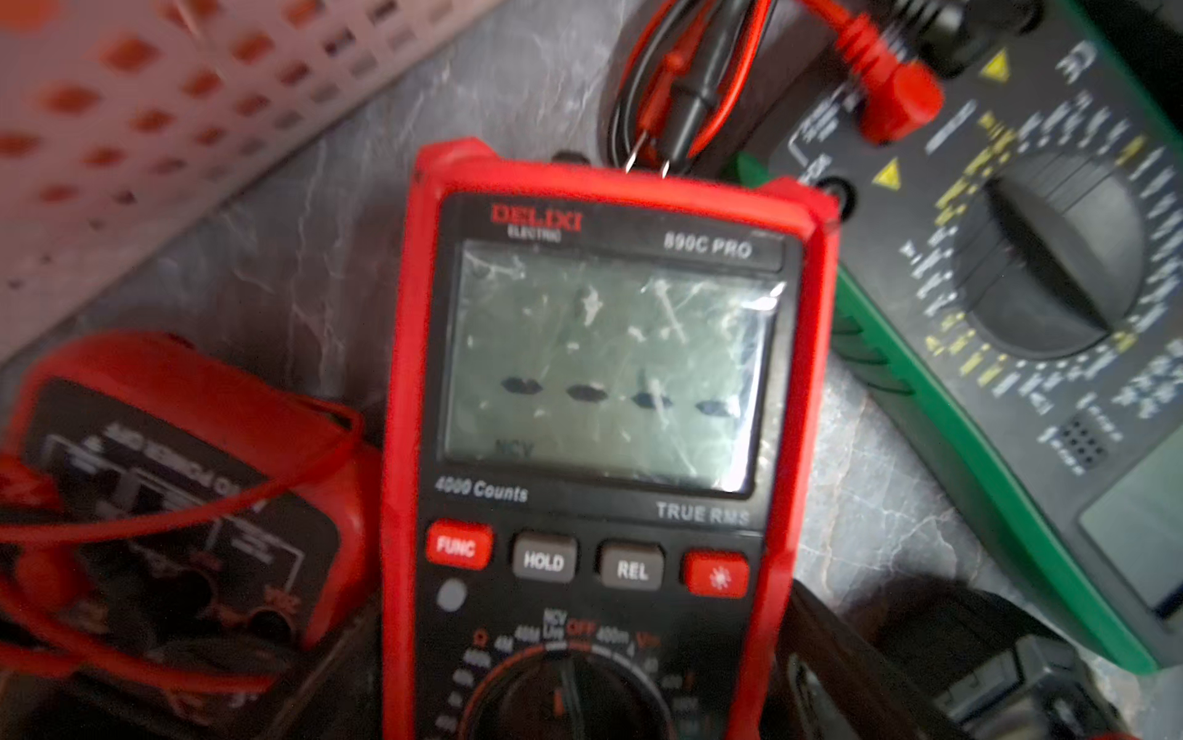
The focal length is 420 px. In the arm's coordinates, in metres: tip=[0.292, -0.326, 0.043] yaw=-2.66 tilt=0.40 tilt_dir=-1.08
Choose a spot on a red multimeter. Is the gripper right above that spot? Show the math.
Red multimeter: pixel (595, 384)
Where the gripper would land: (587, 602)
Gap right in the image ≈ 0.002 m
Gap up in the image ≈ 0.049 m
Image right, in the arm's axes = (cos(yaw), sin(yaw)) = (cos(-2.66), sin(-2.66)) = (-0.886, -0.463)
Image up, in the arm's axes = (-sin(yaw), cos(yaw)) = (0.463, -0.886)
Move = gap right · image right + gap up · image up = 0.002 · (-0.886, -0.463) + 0.049 · (0.463, -0.886) = (0.021, -0.044) m
Goal = tip + move = (0.292, -0.326) + (0.021, -0.044) = (0.313, -0.370) m
Length of the move = √(0.021² + (-0.044)²) = 0.049 m
Lined up (within 0.02 m)? 0.049 ≥ 0.02, so no
